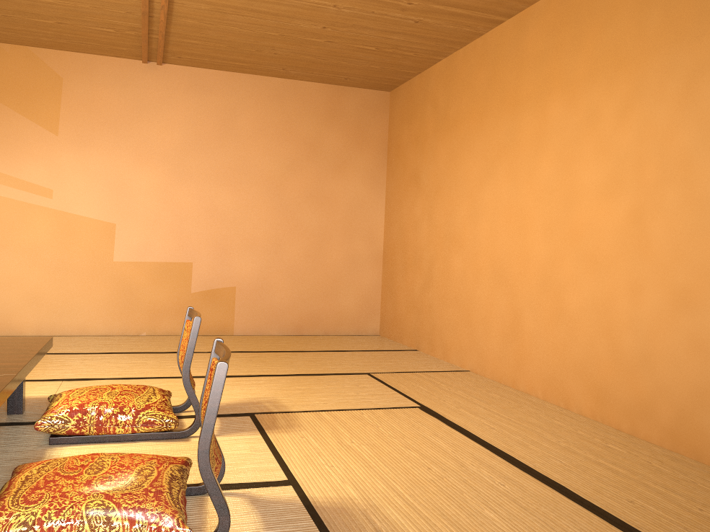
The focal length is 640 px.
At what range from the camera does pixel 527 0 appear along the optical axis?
4113 millimetres

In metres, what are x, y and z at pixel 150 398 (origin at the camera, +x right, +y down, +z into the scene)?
(-0.94, 0.61, 2.91)

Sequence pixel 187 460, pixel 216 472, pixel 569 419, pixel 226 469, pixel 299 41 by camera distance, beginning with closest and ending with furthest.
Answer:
pixel 216 472, pixel 187 460, pixel 226 469, pixel 569 419, pixel 299 41

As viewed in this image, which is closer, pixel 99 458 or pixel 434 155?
pixel 99 458

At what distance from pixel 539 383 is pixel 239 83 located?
396 cm

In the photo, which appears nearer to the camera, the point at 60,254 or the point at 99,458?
the point at 99,458

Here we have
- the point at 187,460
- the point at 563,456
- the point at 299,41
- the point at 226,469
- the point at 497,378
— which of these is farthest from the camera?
the point at 299,41

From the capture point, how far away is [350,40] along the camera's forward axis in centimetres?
502

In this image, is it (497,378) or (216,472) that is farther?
(497,378)

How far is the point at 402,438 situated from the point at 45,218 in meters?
4.14

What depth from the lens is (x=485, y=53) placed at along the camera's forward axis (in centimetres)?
475

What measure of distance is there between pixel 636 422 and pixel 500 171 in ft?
6.51

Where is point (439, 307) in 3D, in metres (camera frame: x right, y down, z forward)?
(0.70, 0.34, 5.31)

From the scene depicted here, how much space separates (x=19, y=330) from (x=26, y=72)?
223cm

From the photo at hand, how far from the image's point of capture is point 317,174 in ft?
20.9

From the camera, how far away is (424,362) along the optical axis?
5064mm

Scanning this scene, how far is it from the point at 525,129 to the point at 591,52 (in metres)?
0.70

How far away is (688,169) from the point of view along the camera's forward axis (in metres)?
2.93

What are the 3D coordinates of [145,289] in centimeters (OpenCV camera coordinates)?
(-193, 22, 589)

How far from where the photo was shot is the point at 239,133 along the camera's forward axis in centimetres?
611

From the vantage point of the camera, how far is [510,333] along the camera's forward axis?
428 centimetres

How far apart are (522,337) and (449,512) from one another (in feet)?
7.15

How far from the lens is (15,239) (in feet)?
18.2
